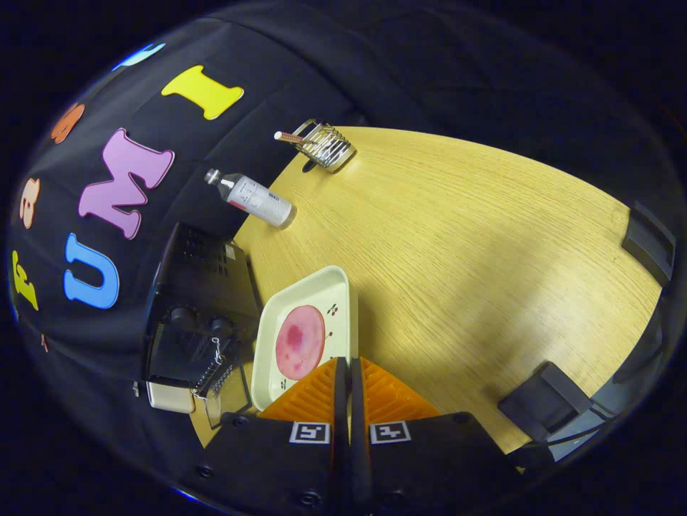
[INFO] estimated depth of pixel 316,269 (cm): 33.7
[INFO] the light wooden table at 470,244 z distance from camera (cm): 20.4
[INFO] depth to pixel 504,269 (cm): 17.2
